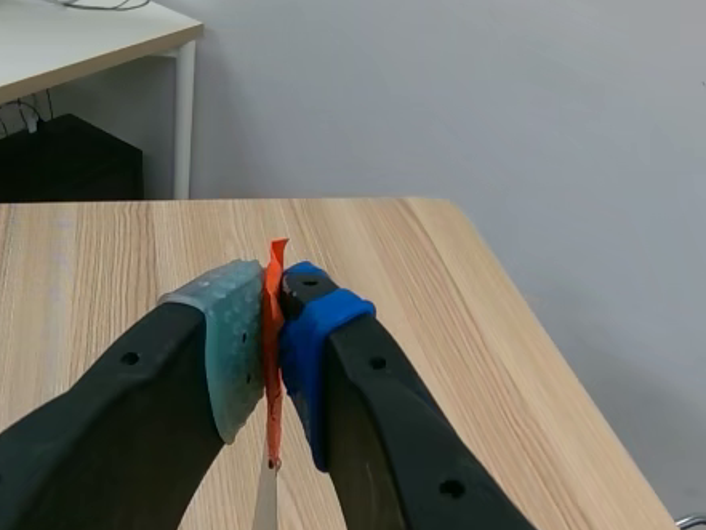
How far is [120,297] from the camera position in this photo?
1.992 feet

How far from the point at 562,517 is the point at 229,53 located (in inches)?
38.98

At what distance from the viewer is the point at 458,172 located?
1.05 meters

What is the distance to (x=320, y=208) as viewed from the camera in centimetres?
78.0

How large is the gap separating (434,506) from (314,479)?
1.508 ft

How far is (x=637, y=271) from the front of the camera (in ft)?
3.17

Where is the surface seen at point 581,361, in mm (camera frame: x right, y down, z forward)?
(396, 167, 1094)

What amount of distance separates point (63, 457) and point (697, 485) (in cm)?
125.5

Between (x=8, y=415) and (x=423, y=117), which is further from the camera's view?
(x=423, y=117)

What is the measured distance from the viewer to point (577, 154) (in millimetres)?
931

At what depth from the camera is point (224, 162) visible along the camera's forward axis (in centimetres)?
132.8

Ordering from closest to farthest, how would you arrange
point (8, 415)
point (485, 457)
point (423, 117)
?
point (8, 415) < point (485, 457) < point (423, 117)

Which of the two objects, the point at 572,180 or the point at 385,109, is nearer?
the point at 572,180

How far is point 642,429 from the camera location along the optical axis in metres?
1.09

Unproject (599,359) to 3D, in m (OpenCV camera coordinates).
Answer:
(0.419, 0.161, 1.075)

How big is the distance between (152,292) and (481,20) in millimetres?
612

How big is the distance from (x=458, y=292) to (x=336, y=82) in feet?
1.76

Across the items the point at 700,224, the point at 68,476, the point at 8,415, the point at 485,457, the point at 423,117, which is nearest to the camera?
the point at 68,476

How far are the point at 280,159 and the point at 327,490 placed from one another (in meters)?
0.85

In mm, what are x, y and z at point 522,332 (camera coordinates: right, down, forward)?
(180, 72, 672)

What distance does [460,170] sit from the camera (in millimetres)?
1044

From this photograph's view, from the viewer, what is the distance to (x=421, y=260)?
0.73 meters
